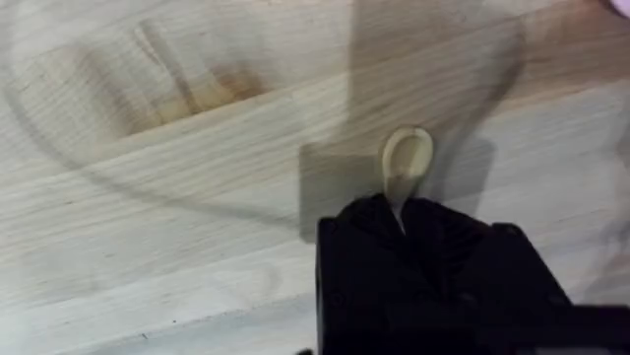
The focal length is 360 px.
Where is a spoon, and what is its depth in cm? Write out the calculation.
Pixel: (404, 163)
Endpoints: (379, 160), (422, 181)
Size in pixels = sqrt((422 - 379)^2 + (181 - 160)^2) = 48 px
Real size: about 2.8 cm
Depth = focal length * real size / size in pixels = 360 * 2.8 / 48 = 21.0 cm
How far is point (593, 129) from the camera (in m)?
0.192
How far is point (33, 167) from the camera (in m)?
0.187
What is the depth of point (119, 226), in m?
0.209
